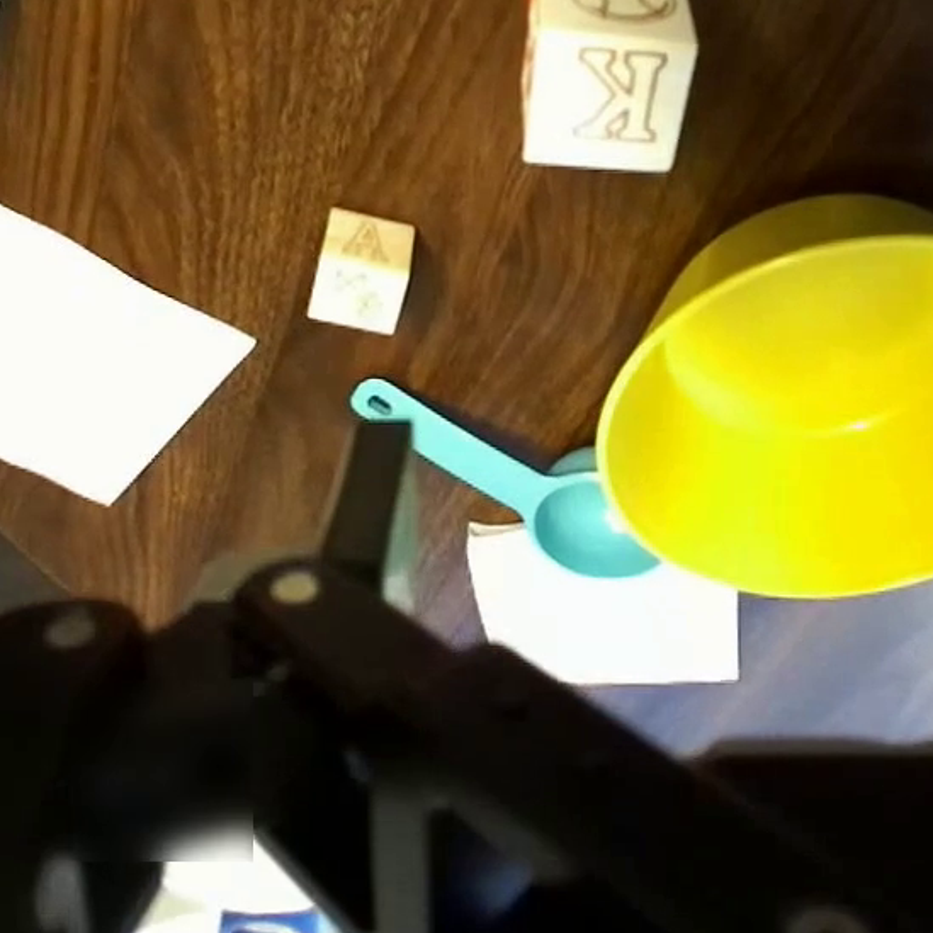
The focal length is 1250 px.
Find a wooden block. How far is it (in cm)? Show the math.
Location: (362, 272)
Opposite edges: (351, 326), (375, 218)
Size in the image = √((375 − 351)² + (326 − 218)²) = 111 px
Physical size ≈ 3.9 cm
Depth = focal length × physical size ÷ size in the image = 1250 × 3.9 ÷ 111 = 43.9 cm
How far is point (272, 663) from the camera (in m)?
0.11
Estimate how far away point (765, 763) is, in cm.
9.6
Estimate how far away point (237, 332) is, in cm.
48.0
